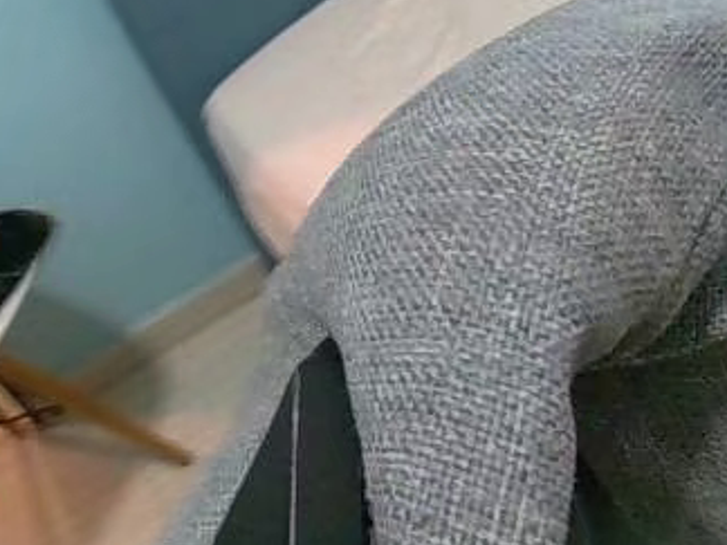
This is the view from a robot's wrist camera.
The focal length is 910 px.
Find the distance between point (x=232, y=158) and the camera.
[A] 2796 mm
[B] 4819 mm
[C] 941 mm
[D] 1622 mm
[C] 941 mm
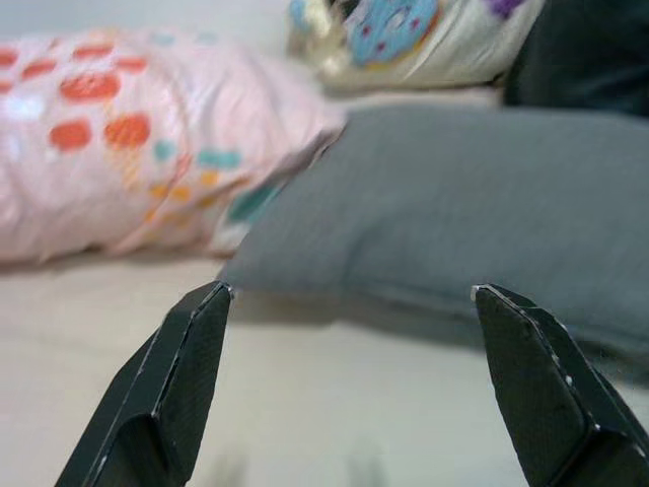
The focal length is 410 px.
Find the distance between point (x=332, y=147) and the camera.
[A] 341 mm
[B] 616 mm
[A] 341 mm
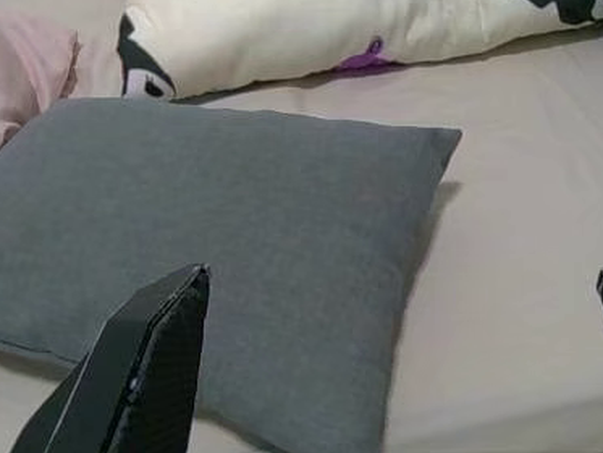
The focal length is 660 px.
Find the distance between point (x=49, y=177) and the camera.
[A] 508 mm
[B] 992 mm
[A] 508 mm
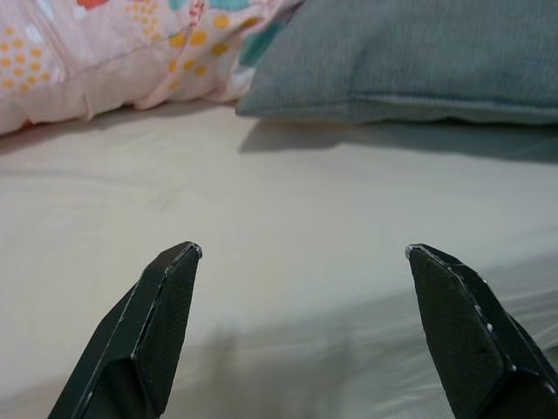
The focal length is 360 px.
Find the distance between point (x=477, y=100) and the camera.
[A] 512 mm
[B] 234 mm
[B] 234 mm
